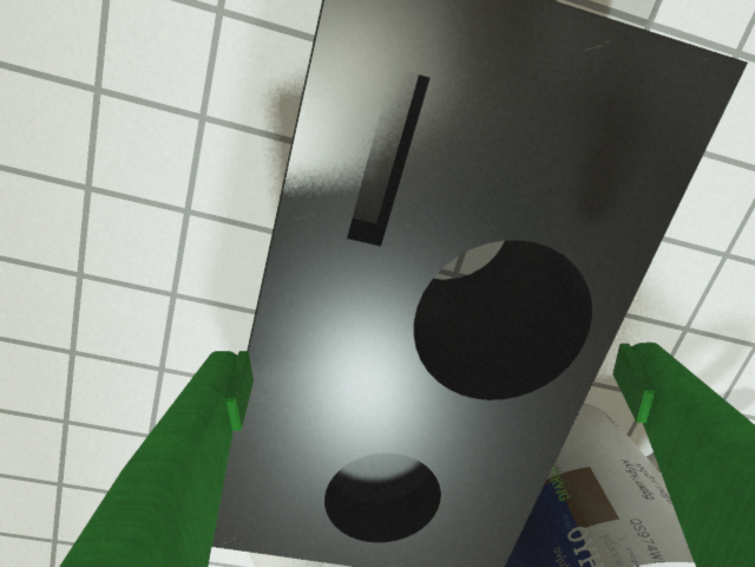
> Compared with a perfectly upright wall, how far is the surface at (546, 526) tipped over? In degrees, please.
4 deg
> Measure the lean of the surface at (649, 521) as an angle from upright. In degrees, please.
4 deg
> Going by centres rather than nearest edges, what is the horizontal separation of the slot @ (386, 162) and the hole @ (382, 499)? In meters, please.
0.098 metres
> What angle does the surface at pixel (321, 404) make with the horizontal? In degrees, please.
0 deg
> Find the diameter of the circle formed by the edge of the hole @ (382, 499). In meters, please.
0.034 metres
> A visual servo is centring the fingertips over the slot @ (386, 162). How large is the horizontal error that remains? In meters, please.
0.035 metres
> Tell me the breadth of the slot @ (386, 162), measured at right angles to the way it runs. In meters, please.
0.008 metres
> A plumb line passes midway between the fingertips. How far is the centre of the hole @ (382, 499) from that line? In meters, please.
0.065 metres
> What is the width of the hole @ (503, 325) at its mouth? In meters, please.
0.046 metres
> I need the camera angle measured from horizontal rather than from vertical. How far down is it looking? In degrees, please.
65 deg
